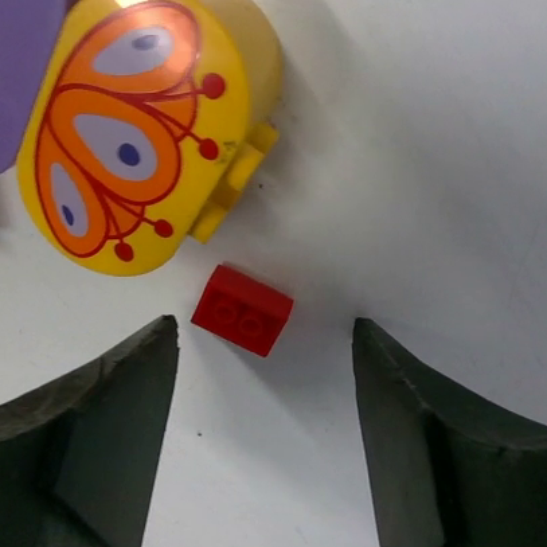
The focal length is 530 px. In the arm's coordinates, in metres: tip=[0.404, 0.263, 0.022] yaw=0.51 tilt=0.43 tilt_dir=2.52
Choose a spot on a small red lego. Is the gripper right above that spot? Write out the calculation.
Small red lego: at (239, 309)
Where the gripper would land: (263, 329)
Gap right in the picture ≈ -0.006 m
Gap up in the picture ≈ 0.007 m
Picture right, in the arm's axes = (cos(yaw), sin(yaw)) = (cos(0.51), sin(0.51)) = (0.873, 0.488)
Picture up, in the arm's axes = (-sin(yaw), cos(yaw)) = (-0.488, 0.873)
Move = gap right * picture right + gap up * picture up = -0.006 * (0.873, 0.488) + 0.007 * (-0.488, 0.873) = (-0.009, 0.003) m
New position = tip + move = (0.404, 0.263) + (-0.009, 0.003) = (0.395, 0.266) m
Distance to move = sqrt((-0.009)^2 + 0.003^2) = 0.009 m
Lined up (within 0.02 m)? 0.009 < 0.02, so yes
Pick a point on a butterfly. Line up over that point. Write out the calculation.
Butterfly: at (120, 110)
Where the gripper would land: (263, 329)
Gap right in the picture ≈ -0.021 m
Gap up in the picture ≈ 0.065 m
Picture right, in the arm's axes = (cos(yaw), sin(yaw)) = (cos(0.51), sin(0.51)) = (0.873, 0.488)
Picture up, in the arm's axes = (-sin(yaw), cos(yaw)) = (-0.488, 0.873)
Move = gap right * picture right + gap up * picture up = -0.021 * (0.873, 0.488) + 0.065 * (-0.488, 0.873) = (-0.050, 0.046) m
New position = tip + move = (0.404, 0.263) + (-0.050, 0.046) = (0.354, 0.309) m
Distance to move = sqrt((-0.050)^2 + 0.046^2) = 0.068 m
Lined up already (within 0.02 m)? 0.068 >= 0.02, so no
